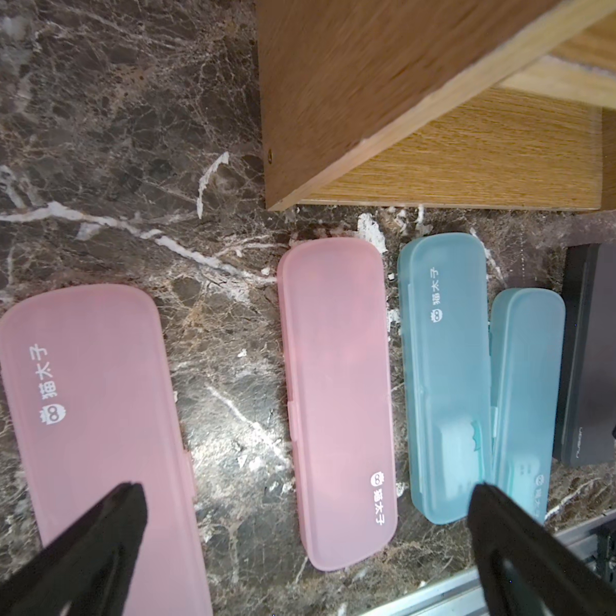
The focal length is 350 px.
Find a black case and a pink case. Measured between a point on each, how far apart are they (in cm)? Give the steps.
Black case: at (602, 266), depth ≈ 31.8 cm
Pink case: at (78, 339), depth ≈ 17.6 cm
Difference in the image plane ≈ 39.3 cm
Depth difference = 31.8 − 17.6 = 14.2 cm
Straight-line distance = √(difference in the image plane² + depth difference²) = √(39.3² + 14.2²) = 41.8 cm
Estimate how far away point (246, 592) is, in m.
0.240
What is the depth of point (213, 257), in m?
0.217
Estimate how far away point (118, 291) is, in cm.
18.5
